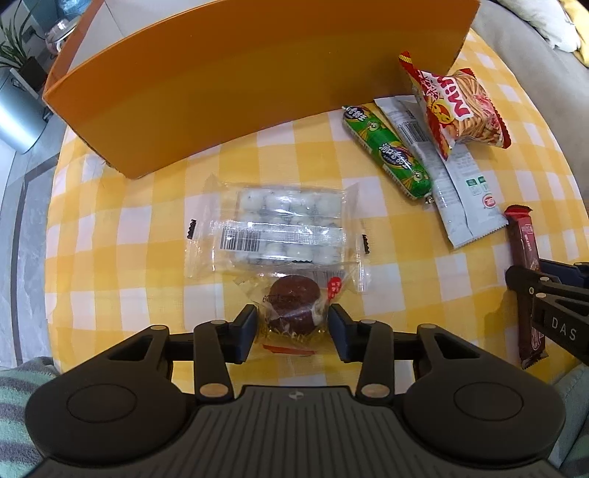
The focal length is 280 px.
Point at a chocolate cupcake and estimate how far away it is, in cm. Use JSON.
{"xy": [295, 296], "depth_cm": 14.2}
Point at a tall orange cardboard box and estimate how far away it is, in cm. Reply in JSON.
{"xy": [154, 82], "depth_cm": 11.7}
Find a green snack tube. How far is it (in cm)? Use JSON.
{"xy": [375, 136], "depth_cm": 17.5}
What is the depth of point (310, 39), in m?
0.127
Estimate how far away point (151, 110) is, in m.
0.136
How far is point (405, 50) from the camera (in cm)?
15.0
